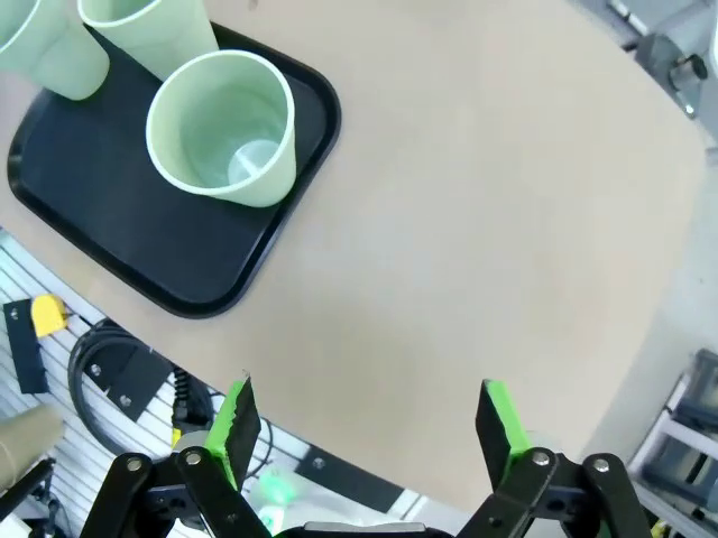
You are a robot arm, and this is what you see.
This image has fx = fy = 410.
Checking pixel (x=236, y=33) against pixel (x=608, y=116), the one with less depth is pixel (x=236, y=33).
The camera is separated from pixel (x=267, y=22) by 34.9 centimeters.
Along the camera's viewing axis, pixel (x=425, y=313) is 38.1 centimeters out.
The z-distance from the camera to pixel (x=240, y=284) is 35.6 centimeters.
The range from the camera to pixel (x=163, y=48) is 25.0 centimeters.
